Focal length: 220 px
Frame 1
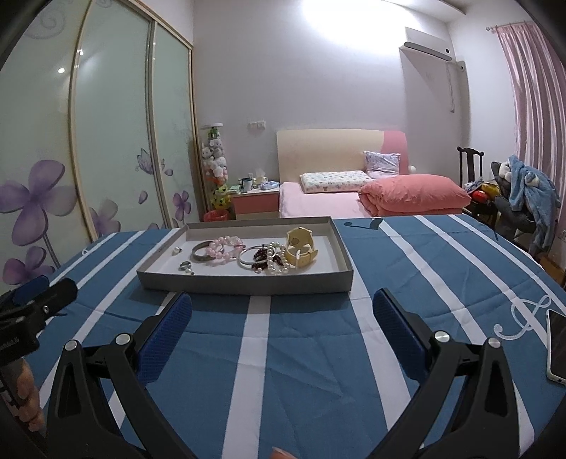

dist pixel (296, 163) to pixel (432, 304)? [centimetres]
approximately 212 cm
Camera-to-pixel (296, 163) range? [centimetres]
approximately 219 cm
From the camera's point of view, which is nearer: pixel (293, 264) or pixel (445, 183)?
pixel (293, 264)
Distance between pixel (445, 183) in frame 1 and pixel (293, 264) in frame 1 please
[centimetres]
approximately 136 cm
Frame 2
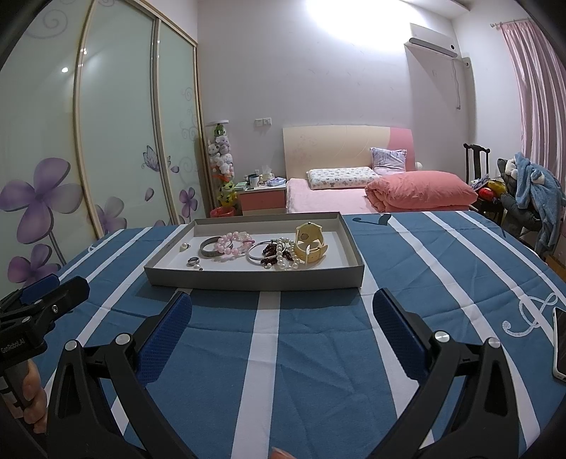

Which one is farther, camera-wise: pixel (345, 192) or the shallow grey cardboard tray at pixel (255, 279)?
pixel (345, 192)
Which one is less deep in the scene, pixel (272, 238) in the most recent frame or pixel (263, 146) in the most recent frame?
pixel (272, 238) in the most recent frame
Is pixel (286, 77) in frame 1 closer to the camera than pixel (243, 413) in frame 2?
no
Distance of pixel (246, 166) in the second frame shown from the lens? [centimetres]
approximately 229 cm
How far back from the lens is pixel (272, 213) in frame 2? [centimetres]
approximately 212 cm
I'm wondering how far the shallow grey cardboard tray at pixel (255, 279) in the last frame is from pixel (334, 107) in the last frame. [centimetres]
approximately 228 cm
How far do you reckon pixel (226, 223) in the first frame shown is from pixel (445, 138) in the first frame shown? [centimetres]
approximately 296 cm
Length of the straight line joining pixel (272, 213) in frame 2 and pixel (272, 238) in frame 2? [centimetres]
approximately 171 cm
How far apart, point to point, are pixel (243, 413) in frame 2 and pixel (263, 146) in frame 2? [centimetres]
approximately 232 cm
